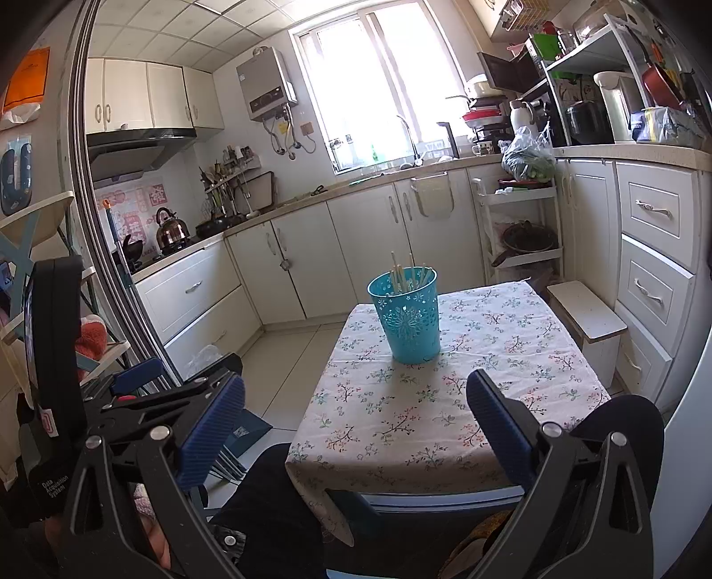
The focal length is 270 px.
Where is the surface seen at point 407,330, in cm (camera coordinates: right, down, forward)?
(9.2, 5.7, 48.1)

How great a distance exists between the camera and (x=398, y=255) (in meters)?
1.437

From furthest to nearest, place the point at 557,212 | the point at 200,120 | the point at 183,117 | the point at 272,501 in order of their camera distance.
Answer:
the point at 200,120
the point at 183,117
the point at 557,212
the point at 272,501

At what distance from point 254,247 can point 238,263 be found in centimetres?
19.0

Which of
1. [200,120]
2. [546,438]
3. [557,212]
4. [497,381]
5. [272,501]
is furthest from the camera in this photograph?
[200,120]

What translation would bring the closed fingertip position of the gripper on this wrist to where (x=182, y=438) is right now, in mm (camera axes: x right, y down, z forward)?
(-56, 8, -64)

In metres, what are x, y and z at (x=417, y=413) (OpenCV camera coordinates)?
(0.097, 0.182, 0.398)

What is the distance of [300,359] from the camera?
1.461m

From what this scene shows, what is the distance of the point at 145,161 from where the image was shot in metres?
1.296

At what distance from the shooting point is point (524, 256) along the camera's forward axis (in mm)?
1014

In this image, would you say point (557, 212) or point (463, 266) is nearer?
point (557, 212)

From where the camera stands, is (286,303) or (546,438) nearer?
(546,438)

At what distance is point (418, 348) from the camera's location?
1.639ft

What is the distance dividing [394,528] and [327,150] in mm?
2103

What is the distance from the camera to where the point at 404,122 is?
61.58 inches

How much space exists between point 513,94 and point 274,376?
214.9cm

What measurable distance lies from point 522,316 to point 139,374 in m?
0.663

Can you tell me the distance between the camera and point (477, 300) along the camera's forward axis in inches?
25.91

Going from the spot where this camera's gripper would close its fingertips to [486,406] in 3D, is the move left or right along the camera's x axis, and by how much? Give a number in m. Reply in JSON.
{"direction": "right", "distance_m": 0.051}

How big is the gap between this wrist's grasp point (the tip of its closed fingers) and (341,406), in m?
0.368

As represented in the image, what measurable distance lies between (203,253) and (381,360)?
1348mm

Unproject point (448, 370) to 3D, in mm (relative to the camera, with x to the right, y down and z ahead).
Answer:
(170, 132, 471)

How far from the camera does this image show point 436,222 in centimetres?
130.3

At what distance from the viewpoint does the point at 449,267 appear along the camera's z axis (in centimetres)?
139.5

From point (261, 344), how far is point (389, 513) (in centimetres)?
141.5

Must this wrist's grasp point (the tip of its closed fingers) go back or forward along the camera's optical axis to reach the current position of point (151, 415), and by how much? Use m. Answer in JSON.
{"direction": "back", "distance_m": 0.043}

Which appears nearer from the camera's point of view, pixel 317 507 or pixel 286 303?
pixel 317 507
